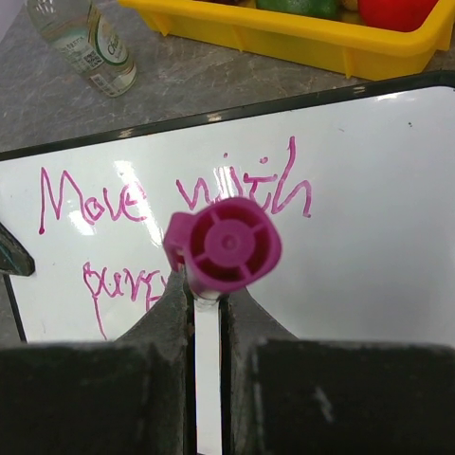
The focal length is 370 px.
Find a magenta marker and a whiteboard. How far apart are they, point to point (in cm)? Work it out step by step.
Magenta marker: pixel (227, 245), depth ≈ 6.4 cm
Whiteboard: pixel (364, 180), depth ≈ 15.8 cm
Difference in the image plane ≈ 6.6 cm
Depth difference = 15.8 - 6.4 = 9.4 cm
Distance = √(difference in the image plane² + depth difference²) = √(6.6² + 9.4²) = 11.5 cm
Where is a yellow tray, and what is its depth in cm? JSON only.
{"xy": [352, 49], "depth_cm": 29.1}
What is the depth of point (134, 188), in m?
0.206
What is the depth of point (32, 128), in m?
0.517
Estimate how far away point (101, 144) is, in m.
0.209
